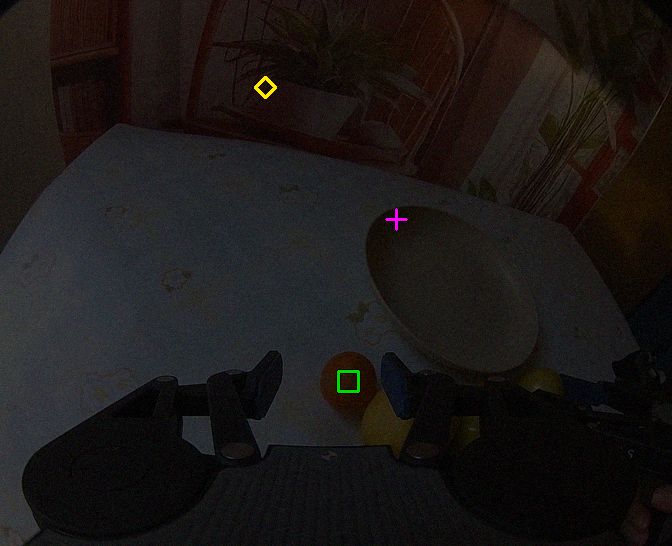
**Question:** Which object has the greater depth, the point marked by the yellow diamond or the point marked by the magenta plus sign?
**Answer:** the point marked by the yellow diamond

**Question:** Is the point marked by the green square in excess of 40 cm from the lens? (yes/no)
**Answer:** no

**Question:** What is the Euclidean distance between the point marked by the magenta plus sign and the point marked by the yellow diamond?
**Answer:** 32 cm

